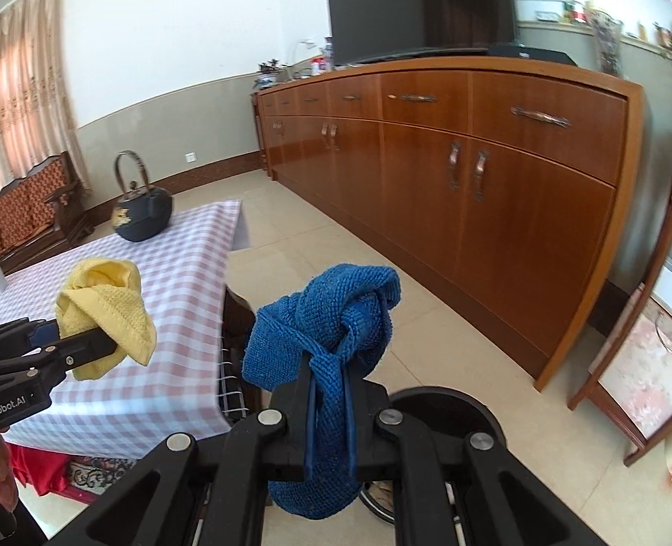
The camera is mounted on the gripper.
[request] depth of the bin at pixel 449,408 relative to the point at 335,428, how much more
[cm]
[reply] 36.1 cm
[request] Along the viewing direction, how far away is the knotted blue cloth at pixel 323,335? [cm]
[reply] 11.5 cm
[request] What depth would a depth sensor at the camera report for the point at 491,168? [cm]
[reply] 61.0 cm
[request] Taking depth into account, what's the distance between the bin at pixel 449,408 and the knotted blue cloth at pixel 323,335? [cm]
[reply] 44.3 cm
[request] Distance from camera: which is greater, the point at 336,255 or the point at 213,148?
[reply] the point at 213,148
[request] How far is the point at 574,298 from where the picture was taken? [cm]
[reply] 50.0 cm
